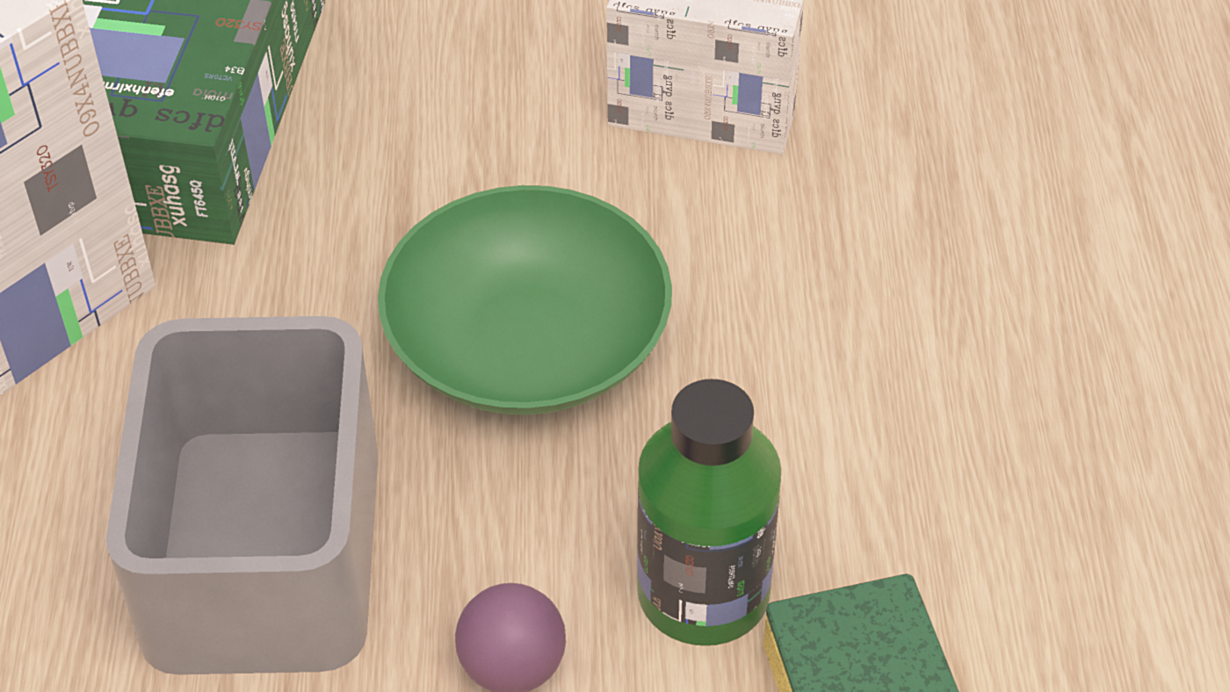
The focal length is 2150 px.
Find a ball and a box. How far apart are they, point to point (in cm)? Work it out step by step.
Ball: at (510, 638), depth ≈ 80.9 cm
Box: at (705, 69), depth ≈ 99.4 cm
Offset in the image plane ≈ 25.1 cm
Depth offset = 99.4 − 80.9 = 18.5 cm
Distance = √(offset in the image plane² + depth offset²) = √(25.1² + 18.5²) = 31.2 cm
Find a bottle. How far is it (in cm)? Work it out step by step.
Pixel: (707, 517)
Edges: (638, 507), (777, 517)
Span in the image = √((777 − 638)² + (517 − 507)²) = 139 px
Real span ≈ 5.2 cm
Depth = focal length × real span / span in the image = 2150 × 5.2 / 139 = 80.4 cm
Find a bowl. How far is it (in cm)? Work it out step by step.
Pixel: (524, 299)
Edges: (378, 300), (671, 300)
Span in the image = 671 − 378 = 293 px
Real span ≈ 12.6 cm
Depth = focal length × real span / span in the image = 2150 × 12.6 / 293 = 92.5 cm
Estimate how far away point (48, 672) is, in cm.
84.6
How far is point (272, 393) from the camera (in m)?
0.896
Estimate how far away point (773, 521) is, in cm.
81.3
